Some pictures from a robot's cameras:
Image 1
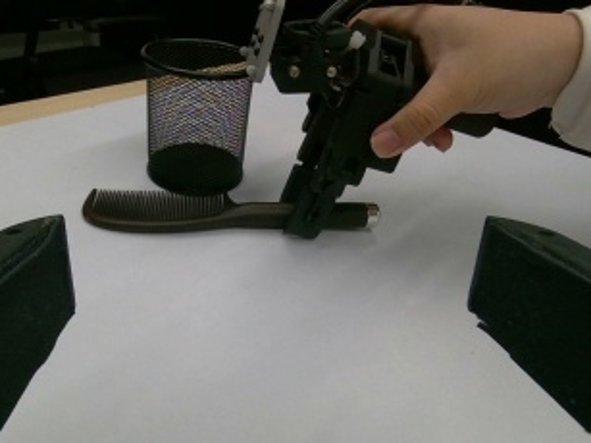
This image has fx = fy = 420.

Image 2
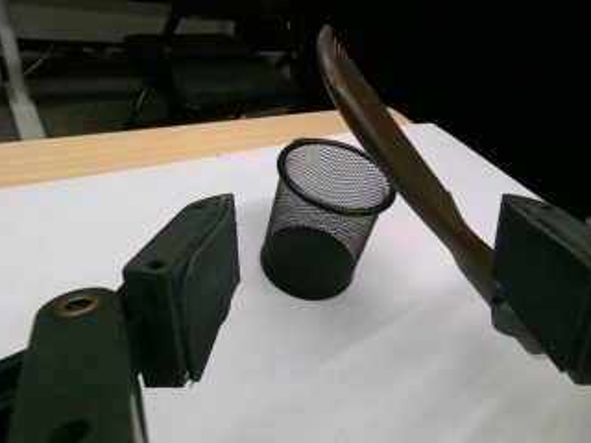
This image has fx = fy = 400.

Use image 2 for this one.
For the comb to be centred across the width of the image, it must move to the left.
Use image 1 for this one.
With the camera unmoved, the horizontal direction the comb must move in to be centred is right.
